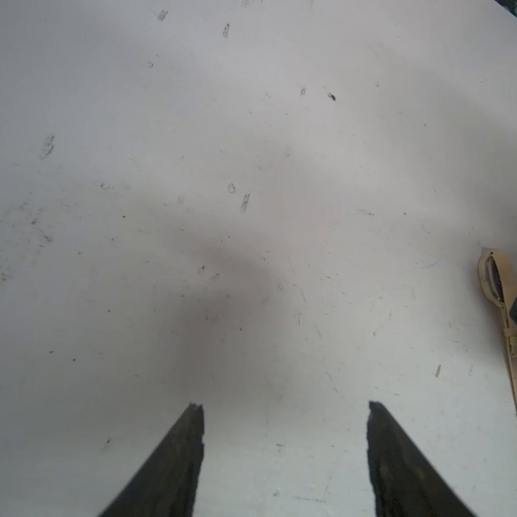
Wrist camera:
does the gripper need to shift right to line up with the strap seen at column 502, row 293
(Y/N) Y.
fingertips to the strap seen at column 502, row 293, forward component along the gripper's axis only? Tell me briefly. The strap seen at column 502, row 293 is 11.6 centimetres ahead.
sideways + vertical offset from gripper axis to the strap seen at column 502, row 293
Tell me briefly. You'd move 16.1 centimetres to the right and 3.4 centimetres down.
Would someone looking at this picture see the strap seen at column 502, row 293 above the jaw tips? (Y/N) Y.
